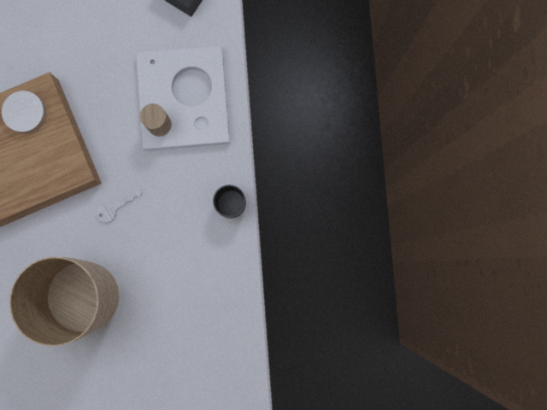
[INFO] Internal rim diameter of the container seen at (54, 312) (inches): 2.9
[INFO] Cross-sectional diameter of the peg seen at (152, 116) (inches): 1.0
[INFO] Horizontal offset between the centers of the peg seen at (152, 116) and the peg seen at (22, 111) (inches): 4.9
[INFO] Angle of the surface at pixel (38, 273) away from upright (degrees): 2
